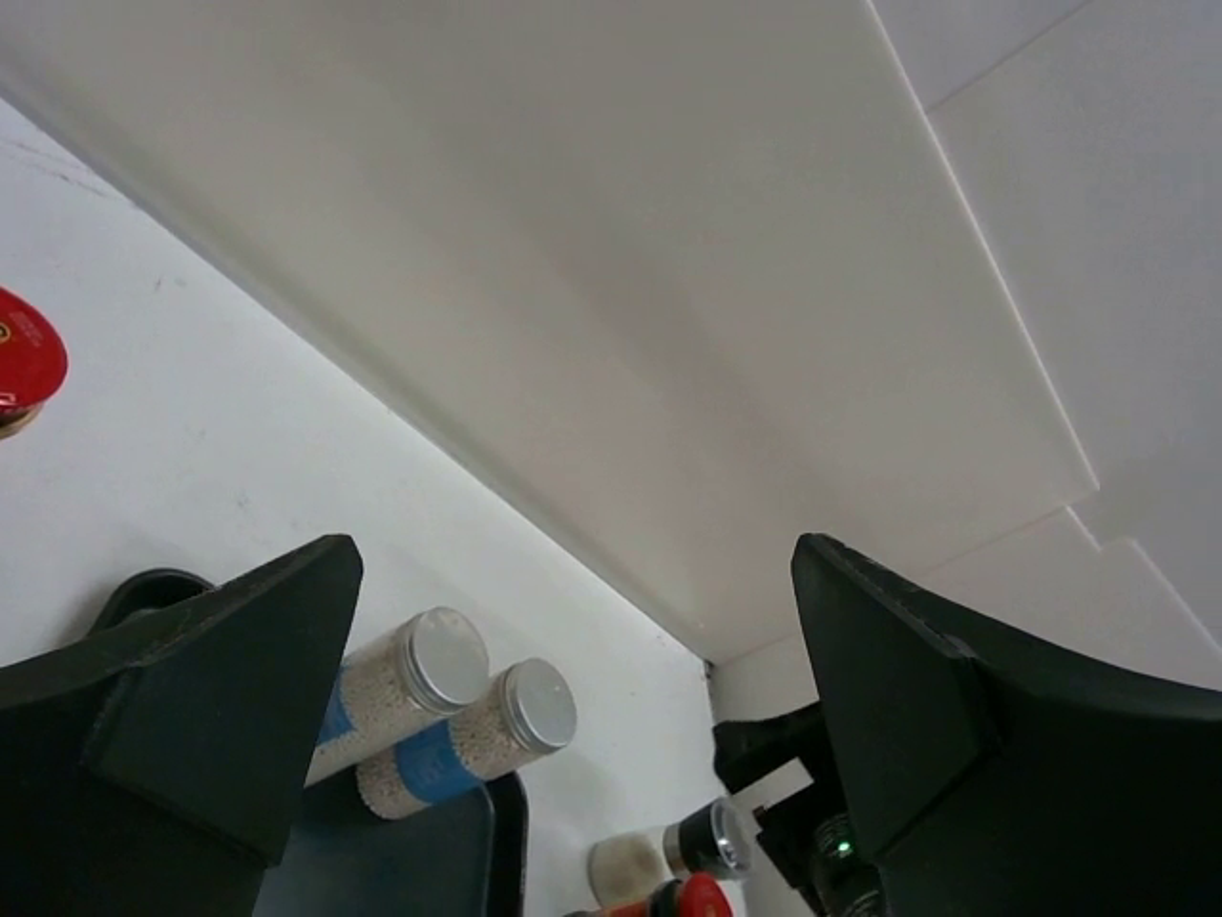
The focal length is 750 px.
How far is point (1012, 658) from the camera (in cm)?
8.3
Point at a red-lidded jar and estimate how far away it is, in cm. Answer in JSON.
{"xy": [31, 348], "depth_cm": 31.7}
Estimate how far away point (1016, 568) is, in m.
0.91
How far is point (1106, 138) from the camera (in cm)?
64.2
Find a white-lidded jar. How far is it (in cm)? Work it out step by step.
Pixel: (422, 673)
Edges: (361, 648), (407, 737)
Apparent size = sqrt((407 - 361)^2 + (737 - 648)^2) = 100 px
Real size ≈ 5.5 cm
Distance from the camera = focal length * real size / apparent size = 750 * 5.5 / 100 = 41.2 cm
